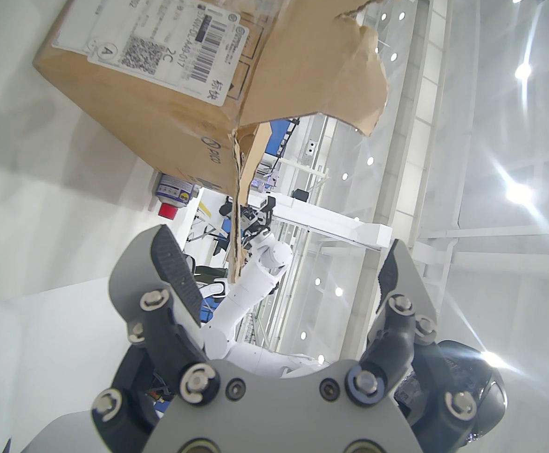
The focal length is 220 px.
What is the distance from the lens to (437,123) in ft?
16.17

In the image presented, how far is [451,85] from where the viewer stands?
4.68m

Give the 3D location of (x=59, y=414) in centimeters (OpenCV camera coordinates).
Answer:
(-34.5, 29.9, 32.5)

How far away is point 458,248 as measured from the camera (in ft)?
13.41

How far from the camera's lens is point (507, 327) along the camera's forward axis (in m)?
2.95

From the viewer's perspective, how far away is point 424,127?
16.372 ft

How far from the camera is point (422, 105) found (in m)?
4.96

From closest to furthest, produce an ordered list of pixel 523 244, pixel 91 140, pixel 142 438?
pixel 142 438 < pixel 91 140 < pixel 523 244

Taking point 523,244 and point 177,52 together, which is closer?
point 177,52

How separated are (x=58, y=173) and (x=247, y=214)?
0.49 m

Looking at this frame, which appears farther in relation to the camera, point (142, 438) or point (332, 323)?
point (332, 323)

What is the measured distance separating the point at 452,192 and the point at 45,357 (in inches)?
225.53

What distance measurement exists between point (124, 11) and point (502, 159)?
17.515ft

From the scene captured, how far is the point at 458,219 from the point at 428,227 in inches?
26.86

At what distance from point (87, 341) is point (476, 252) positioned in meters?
5.23

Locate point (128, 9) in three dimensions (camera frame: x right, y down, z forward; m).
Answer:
(-0.116, -0.172, 0.170)

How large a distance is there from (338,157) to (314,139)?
2.824 feet

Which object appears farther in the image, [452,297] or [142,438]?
[452,297]

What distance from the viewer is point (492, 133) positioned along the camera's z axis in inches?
145.22

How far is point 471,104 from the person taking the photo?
4133mm

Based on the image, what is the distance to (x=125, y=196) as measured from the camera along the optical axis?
1.180 ft

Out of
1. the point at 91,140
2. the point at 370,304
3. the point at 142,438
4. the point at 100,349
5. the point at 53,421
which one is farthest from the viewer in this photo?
the point at 370,304

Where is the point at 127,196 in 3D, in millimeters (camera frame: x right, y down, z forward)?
(-241, -49, 370)
